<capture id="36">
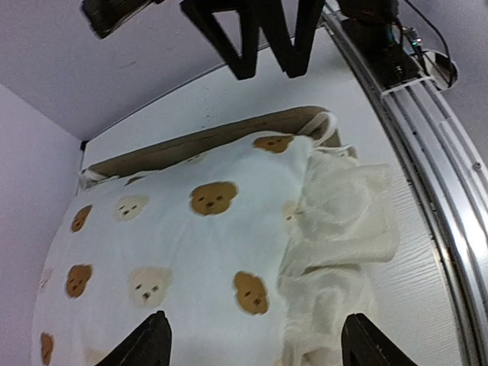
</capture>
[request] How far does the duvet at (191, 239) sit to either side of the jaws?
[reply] Approximately 0.05 m left.
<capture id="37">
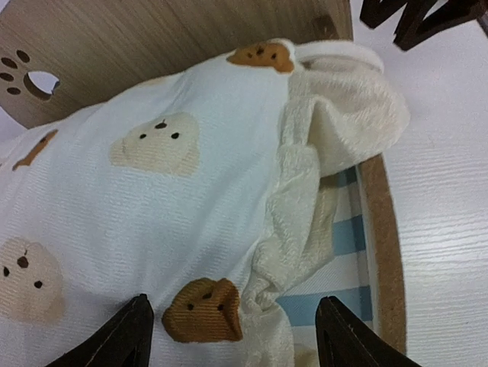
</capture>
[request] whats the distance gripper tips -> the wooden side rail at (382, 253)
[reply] 0.07 m, roughly.
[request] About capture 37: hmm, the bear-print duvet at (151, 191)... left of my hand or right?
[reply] The answer is left.
